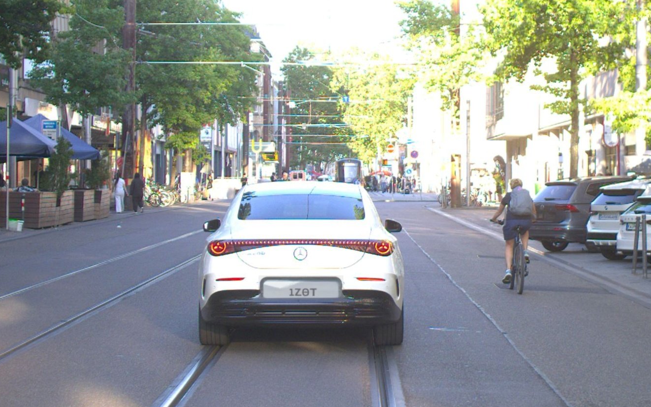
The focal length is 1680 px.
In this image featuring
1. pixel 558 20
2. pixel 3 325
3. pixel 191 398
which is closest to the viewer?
pixel 191 398

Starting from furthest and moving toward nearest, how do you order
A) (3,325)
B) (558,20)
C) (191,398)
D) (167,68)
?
(167,68) > (558,20) > (3,325) > (191,398)

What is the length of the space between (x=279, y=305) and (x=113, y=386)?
83.4 inches

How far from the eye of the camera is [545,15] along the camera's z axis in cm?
4081

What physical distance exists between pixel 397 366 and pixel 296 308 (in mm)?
994

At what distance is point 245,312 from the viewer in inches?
546

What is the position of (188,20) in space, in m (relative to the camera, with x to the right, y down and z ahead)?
(-5.48, -7.29, 67.42)

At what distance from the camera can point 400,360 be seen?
1405 centimetres

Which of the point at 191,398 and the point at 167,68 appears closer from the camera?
the point at 191,398

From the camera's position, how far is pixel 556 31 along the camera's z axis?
139ft

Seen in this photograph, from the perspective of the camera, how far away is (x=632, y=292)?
23910mm

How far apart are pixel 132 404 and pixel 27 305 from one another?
8.48m

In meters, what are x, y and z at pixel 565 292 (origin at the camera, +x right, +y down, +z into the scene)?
(3.32, 1.22, 23.17)

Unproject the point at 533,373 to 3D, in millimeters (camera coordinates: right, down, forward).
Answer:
(1642, 1339, 13271)

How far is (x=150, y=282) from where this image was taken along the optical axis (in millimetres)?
23497

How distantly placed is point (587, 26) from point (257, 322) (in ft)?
95.7

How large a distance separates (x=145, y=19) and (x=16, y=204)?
912 inches

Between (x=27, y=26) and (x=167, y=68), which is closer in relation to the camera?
(x=27, y=26)

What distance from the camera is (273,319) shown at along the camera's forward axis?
1389 centimetres

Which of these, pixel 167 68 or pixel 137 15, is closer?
pixel 137 15

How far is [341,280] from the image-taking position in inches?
544

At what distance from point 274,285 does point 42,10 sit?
3106 centimetres

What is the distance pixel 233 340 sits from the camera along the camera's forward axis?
1455 centimetres
